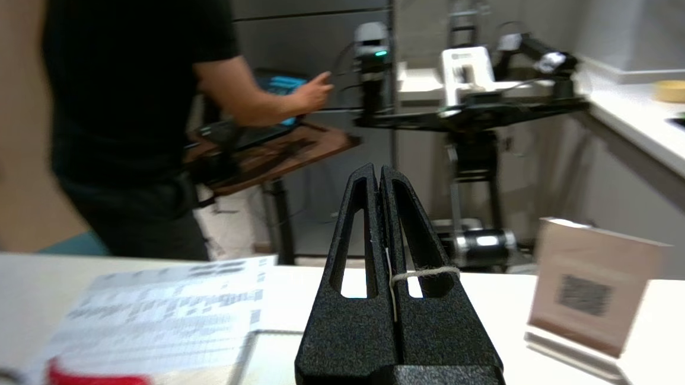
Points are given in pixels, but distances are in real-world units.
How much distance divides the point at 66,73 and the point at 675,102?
1.587 m

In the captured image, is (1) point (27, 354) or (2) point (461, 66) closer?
(1) point (27, 354)

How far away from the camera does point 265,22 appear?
5.270 feet

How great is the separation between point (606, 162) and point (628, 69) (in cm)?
43.1

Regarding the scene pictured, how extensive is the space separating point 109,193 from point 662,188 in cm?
128.5

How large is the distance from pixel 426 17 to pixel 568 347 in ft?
6.036

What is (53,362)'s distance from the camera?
46.2cm

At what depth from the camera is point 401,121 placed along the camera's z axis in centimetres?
133.7

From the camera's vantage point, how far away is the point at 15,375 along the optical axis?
0.462 meters

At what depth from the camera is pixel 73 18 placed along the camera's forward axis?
25.50 inches

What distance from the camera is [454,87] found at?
4.338ft

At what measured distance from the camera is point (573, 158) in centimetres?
146.2

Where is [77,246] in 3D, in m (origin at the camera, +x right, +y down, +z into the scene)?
(-0.797, 0.164, 1.168)

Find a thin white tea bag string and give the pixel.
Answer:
(424, 273)

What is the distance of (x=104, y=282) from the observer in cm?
61.0

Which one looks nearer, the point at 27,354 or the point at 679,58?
the point at 27,354

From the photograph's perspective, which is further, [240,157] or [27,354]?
[240,157]

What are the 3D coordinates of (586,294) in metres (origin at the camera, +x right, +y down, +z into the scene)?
(0.257, 0.108, 0.401)
